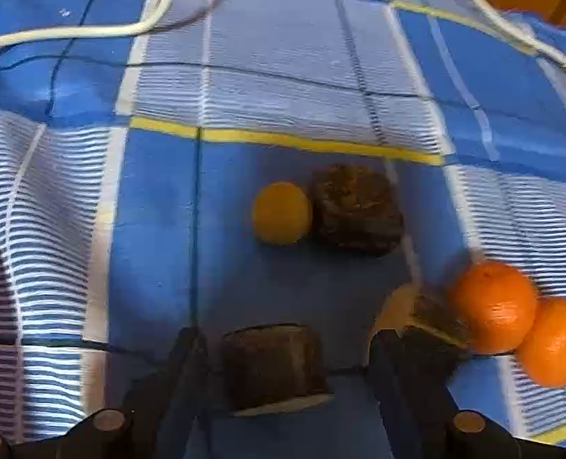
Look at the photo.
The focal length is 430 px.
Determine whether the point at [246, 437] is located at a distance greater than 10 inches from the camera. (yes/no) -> no
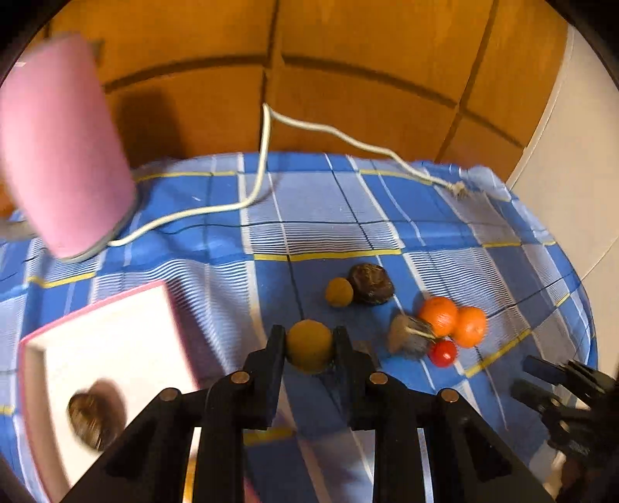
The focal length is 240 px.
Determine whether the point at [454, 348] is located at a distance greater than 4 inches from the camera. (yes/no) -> yes
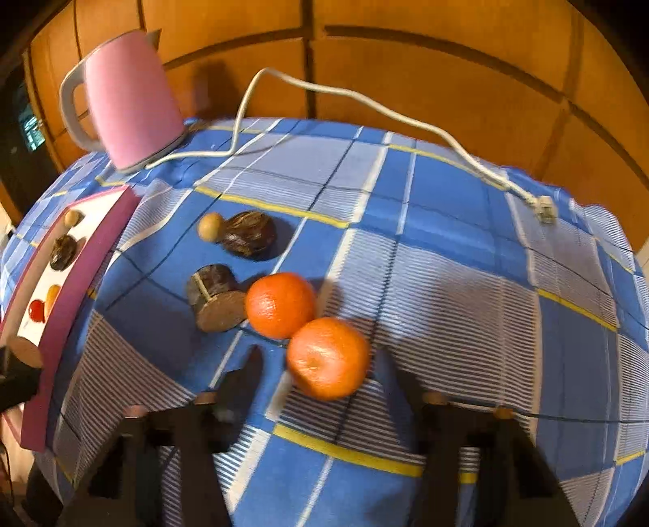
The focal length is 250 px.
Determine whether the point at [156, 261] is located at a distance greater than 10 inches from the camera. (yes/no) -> no
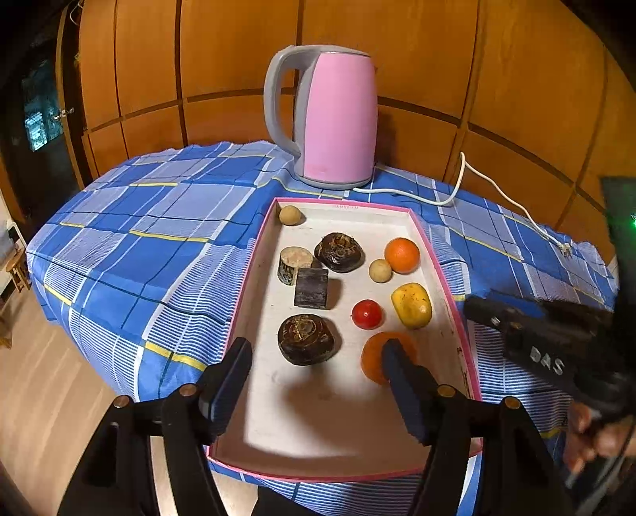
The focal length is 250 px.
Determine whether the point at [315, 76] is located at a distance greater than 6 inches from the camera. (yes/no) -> yes
